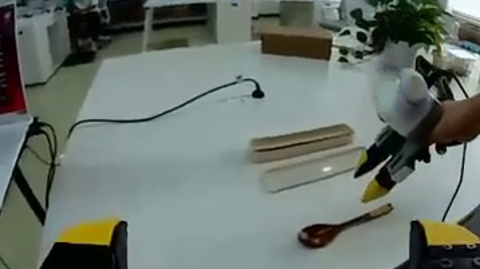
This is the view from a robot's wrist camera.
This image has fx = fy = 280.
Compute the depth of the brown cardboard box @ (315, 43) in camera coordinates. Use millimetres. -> Estimated at 1158 mm.
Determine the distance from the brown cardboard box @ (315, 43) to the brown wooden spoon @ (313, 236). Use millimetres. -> Close to 890 mm.
